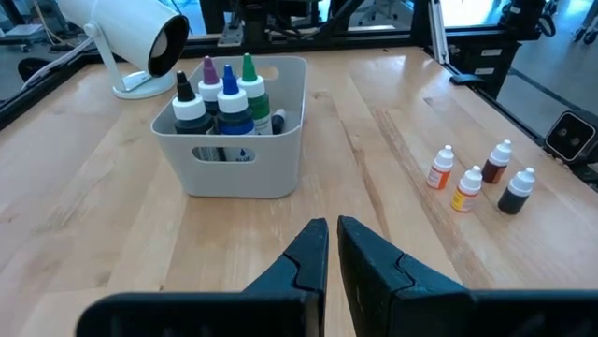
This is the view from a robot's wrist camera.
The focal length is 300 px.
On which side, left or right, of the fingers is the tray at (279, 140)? left
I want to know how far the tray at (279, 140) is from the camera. ~10.6 inches
